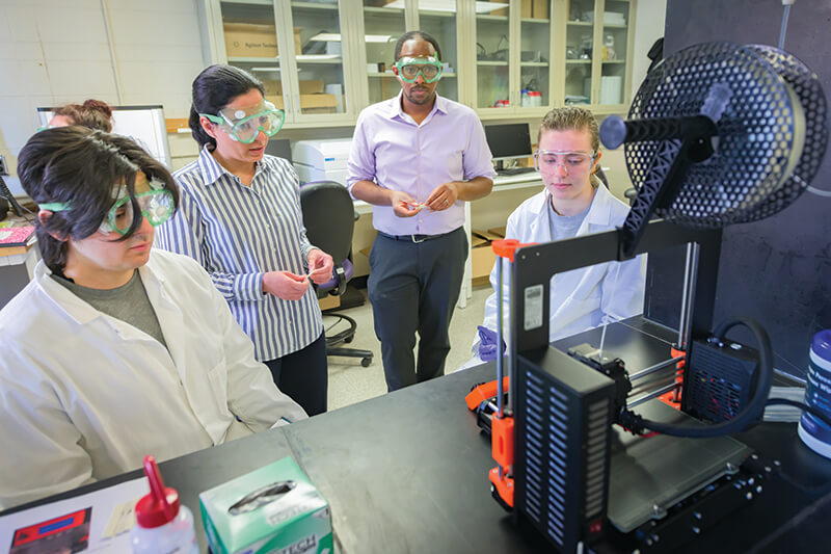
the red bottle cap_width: 3.8 cm
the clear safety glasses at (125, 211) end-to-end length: 18.6 cm
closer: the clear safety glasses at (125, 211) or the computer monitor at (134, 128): the clear safety glasses
